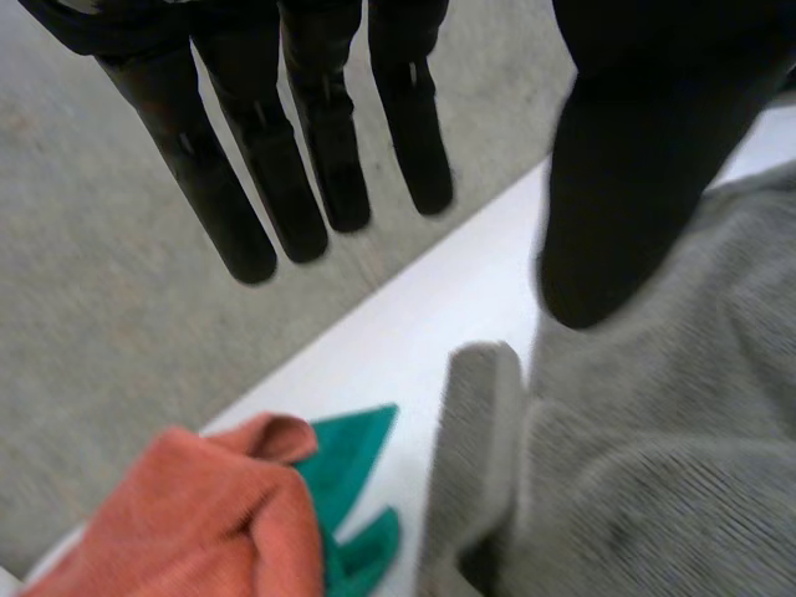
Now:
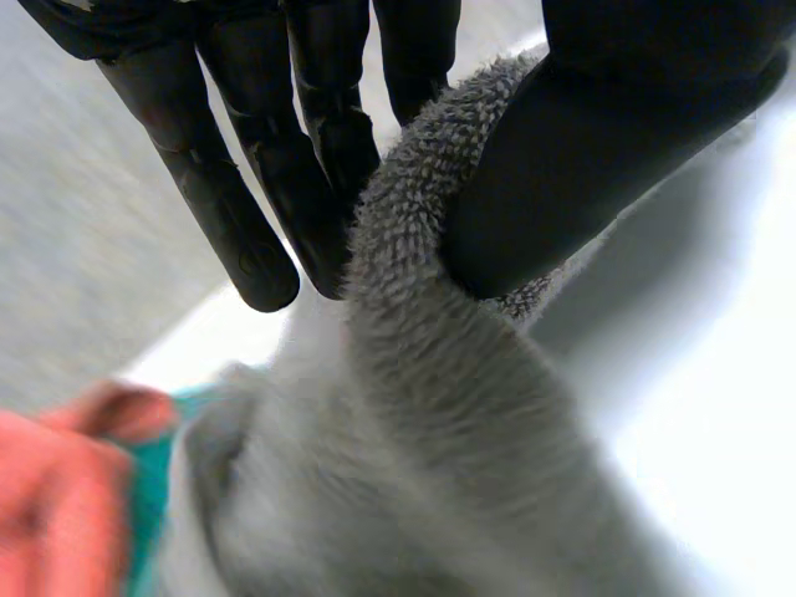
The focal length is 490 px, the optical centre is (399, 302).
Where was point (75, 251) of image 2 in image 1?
[210, 276]
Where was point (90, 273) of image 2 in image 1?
[219, 295]
